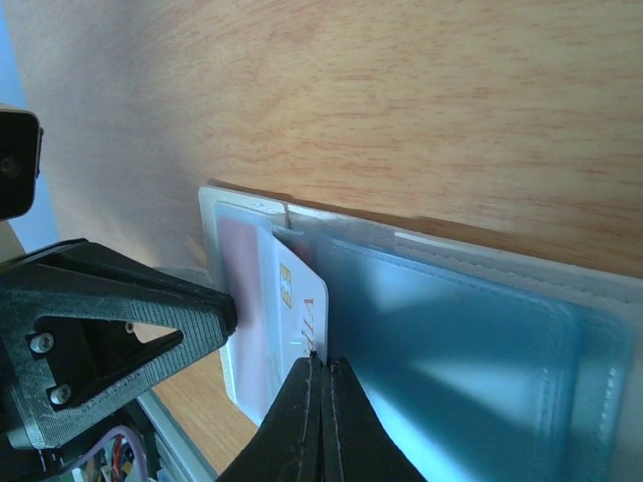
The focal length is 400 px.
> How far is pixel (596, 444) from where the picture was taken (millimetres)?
69 millimetres
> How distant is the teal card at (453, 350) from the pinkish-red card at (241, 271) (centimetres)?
8.7 centimetres
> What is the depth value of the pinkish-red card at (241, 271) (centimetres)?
14.9 centimetres
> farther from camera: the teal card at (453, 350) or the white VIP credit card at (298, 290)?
the white VIP credit card
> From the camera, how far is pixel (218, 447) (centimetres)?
23.6 centimetres
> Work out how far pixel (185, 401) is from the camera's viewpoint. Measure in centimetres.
26.6 centimetres
